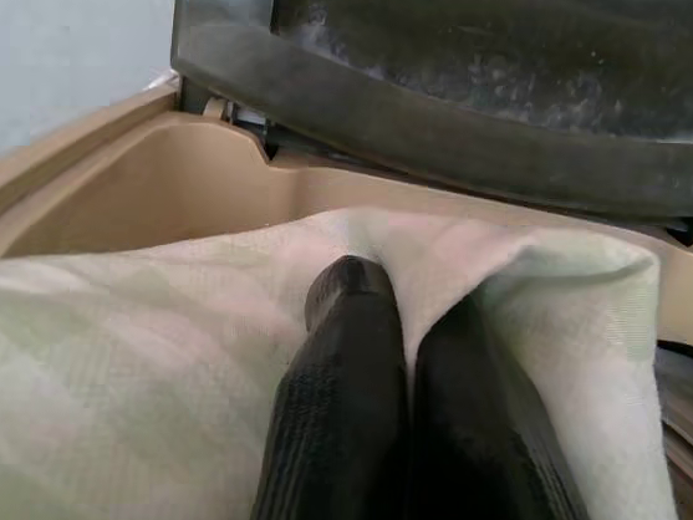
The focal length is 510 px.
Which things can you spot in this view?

I can see a pale checked cloth, a tan container, a dark raised lid and two black gripper fingers.

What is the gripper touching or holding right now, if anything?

Its black fingers are touching a soft, pale checked cloth.

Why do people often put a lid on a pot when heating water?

A lid traps heat and steam, so the water boils sooner.

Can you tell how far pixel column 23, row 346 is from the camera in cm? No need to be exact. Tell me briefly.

Roughly 7 centimetres from the viewpoint.

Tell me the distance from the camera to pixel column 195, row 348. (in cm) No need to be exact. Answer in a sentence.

It's 8 centimetres away.

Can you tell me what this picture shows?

A black two-fingered gripper is reaching down to a pale green, pink and white checked cloth draped over a tan container with a dark, see-through-looking lid standing open.

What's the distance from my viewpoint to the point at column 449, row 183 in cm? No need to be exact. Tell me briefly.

Somewhere near 32 centimetres.

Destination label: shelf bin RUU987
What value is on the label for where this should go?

The destination label says RUU987.

